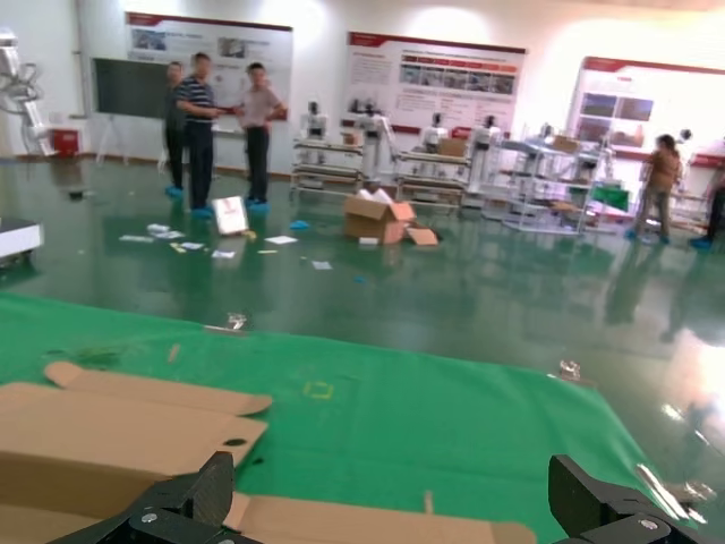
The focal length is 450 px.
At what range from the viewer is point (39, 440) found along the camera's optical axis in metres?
0.43

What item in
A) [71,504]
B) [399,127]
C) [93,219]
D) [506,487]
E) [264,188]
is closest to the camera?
[71,504]

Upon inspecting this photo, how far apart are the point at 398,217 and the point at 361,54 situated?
8.367 ft

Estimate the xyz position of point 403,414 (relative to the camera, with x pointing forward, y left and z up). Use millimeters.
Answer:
(596, -52, -187)

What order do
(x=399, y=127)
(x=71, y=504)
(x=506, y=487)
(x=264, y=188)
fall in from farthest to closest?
(x=399, y=127)
(x=264, y=188)
(x=506, y=487)
(x=71, y=504)

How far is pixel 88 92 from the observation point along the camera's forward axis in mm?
5872

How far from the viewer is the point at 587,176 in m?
5.15

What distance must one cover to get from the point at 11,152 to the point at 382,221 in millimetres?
5016

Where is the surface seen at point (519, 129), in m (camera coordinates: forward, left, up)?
(5.560, -1.943, 1.826)

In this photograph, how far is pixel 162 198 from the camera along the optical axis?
5075 millimetres

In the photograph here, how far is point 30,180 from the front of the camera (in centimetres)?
516.4

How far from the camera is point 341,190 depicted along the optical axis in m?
5.95

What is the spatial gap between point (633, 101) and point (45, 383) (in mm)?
6231

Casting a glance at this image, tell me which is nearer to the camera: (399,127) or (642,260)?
(642,260)

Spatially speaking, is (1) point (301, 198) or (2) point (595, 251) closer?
(2) point (595, 251)

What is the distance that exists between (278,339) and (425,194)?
17.159 ft

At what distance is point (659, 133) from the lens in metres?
5.16

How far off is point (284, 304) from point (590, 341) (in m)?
1.92

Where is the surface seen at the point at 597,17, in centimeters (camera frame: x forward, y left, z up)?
(508.6, -269.7, 298.4)

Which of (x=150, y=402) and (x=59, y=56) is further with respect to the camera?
(x=59, y=56)

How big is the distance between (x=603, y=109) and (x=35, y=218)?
617.0cm

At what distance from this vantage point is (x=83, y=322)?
0.76 metres

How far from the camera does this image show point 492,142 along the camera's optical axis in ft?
17.86
